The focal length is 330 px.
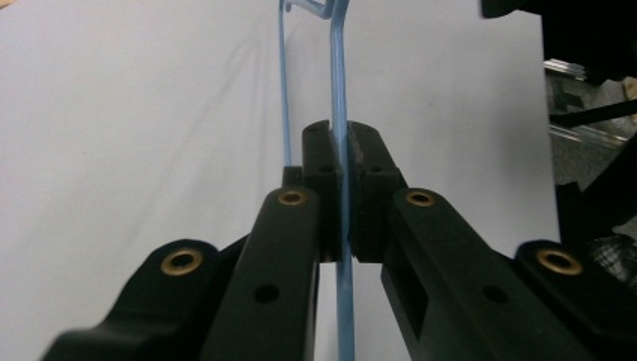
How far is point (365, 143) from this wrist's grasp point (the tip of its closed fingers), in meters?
0.013

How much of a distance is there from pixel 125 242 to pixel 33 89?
0.159 metres

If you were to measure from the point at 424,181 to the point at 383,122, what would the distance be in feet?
0.200

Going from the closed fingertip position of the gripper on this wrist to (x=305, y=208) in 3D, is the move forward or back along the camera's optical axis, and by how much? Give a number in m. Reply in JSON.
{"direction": "back", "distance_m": 0.030}

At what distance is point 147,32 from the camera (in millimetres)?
300

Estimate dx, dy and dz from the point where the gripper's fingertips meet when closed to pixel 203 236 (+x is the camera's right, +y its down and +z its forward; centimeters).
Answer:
(-7.6, 3.9, 9.3)

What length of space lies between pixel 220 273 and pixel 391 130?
0.746 ft

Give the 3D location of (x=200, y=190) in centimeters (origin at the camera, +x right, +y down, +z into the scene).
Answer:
(-7.9, 0.6, 21.8)

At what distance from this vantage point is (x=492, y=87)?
1.026 feet

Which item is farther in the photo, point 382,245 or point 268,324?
point 382,245

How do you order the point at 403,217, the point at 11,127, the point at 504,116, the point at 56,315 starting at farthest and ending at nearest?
the point at 504,116 > the point at 11,127 > the point at 56,315 > the point at 403,217

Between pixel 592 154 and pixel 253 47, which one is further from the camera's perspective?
pixel 592 154

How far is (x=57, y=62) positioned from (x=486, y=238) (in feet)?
1.182

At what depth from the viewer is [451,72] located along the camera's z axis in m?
0.317

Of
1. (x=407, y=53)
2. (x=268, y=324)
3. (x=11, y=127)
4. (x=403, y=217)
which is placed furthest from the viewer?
(x=407, y=53)

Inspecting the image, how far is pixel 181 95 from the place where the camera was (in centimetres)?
26.2

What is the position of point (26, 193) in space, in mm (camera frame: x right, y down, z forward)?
(-184, 8, 203)

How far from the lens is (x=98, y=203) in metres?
0.205

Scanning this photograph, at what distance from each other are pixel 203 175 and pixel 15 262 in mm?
112

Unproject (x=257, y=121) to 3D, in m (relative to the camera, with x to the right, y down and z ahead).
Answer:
(-0.048, -0.047, 0.257)

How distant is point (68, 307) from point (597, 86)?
225.3cm

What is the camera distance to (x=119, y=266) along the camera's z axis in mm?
186

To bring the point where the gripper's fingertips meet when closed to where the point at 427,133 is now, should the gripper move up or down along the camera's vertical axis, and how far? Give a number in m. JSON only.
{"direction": "up", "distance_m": 0.035}

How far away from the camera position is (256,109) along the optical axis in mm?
263

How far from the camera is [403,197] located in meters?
0.081

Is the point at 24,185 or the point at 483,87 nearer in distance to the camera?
the point at 24,185

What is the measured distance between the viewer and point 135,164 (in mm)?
224
